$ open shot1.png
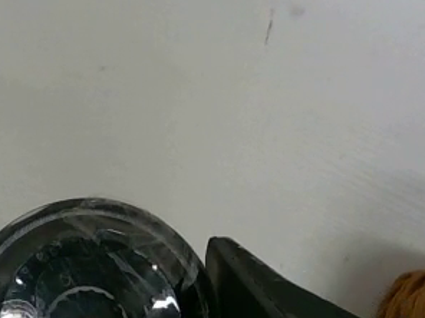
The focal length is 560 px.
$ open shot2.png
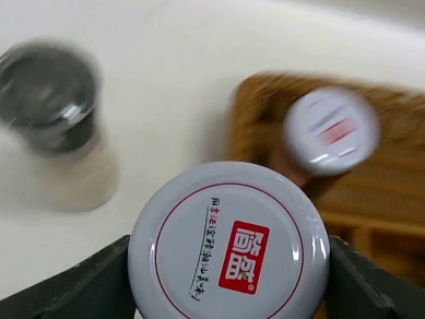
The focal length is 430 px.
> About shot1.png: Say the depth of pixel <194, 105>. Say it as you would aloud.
three hundred four millimetres
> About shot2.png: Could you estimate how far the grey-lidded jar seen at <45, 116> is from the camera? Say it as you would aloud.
two hundred forty-three millimetres
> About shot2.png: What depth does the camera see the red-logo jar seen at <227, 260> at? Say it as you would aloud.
one hundred twenty-five millimetres
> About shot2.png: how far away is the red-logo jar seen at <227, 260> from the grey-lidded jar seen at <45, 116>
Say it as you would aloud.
one hundred sixty-one millimetres
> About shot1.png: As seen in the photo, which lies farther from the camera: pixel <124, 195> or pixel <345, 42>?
pixel <345, 42>
